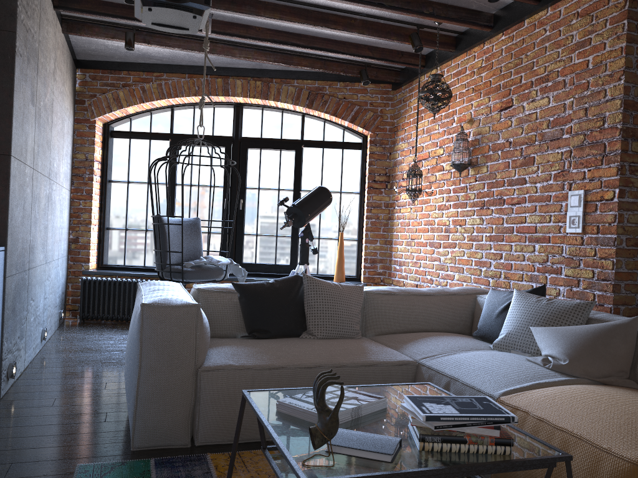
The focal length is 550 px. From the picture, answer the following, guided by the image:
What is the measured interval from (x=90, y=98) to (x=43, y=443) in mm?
4312

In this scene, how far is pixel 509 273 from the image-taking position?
3.93 m

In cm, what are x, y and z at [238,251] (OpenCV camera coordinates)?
(-89, 9, 611)

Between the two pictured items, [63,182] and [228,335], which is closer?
[228,335]

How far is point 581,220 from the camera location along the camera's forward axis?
3.30 meters

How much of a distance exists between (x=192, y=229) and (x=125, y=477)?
108 inches

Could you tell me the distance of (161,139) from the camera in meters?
6.11

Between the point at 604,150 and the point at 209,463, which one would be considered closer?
the point at 209,463

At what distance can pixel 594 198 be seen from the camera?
3230 mm

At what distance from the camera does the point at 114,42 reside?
17.0ft

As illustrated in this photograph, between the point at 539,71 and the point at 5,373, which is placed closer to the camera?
the point at 5,373

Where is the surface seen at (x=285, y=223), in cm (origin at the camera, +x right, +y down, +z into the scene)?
(-29, -17, 486)

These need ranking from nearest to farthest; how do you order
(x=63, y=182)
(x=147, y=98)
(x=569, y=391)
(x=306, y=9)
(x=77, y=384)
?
(x=569, y=391), (x=77, y=384), (x=306, y=9), (x=63, y=182), (x=147, y=98)

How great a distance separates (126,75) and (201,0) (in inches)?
125

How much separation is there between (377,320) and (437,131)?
2218mm

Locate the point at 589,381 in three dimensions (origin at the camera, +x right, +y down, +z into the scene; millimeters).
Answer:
(1167, 601, 2381)

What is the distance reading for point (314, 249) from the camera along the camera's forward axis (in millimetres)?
5175

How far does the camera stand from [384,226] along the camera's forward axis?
5870 mm

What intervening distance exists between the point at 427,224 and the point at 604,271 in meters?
2.06

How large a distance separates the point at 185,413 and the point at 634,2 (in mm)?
3213

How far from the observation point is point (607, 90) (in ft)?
10.4

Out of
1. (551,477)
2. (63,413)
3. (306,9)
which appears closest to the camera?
(551,477)

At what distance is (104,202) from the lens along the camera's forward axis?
6047 millimetres
